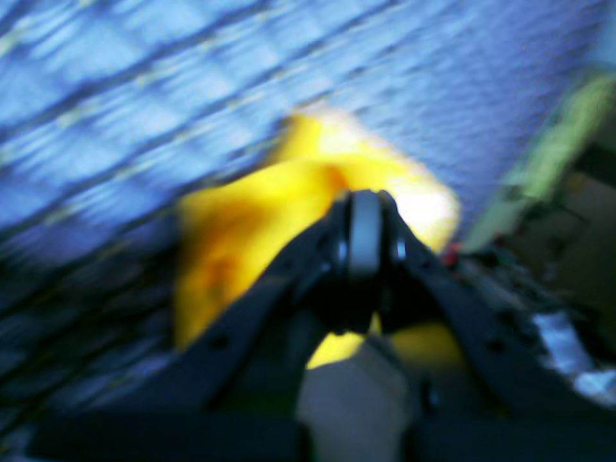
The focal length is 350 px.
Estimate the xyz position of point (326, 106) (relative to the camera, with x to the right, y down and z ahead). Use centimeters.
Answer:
(1.1, -6.7, 18.9)

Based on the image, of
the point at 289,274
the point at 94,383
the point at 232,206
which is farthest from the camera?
the point at 94,383

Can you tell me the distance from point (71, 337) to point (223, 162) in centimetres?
10.5

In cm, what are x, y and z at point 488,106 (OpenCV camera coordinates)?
(18.5, -12.8, 33.6)

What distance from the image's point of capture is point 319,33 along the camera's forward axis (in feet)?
0.526

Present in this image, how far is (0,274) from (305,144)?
0.127 m

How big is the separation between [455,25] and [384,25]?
7.7 cm

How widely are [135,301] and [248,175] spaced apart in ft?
0.276

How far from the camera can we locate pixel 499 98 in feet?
1.127

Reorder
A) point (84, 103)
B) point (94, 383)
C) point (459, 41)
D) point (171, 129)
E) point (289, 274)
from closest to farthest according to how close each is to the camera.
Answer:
point (289, 274) → point (84, 103) → point (171, 129) → point (94, 383) → point (459, 41)

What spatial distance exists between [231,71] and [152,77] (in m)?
0.030

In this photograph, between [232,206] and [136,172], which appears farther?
[232,206]

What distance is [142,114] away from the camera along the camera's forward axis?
5.23 inches

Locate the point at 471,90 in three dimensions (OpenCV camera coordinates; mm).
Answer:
(144, -124, 291)

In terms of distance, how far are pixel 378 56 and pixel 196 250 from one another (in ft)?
0.470

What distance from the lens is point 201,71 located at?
137 millimetres

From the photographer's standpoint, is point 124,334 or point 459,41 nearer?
point 124,334

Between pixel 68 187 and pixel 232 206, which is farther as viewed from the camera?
pixel 232 206

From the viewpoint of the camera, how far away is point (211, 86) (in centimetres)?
14.3

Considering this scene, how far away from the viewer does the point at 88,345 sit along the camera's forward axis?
181 millimetres

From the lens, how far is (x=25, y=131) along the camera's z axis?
0.376 feet

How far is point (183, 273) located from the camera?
0.191 m

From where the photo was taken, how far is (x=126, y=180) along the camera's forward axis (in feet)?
0.470
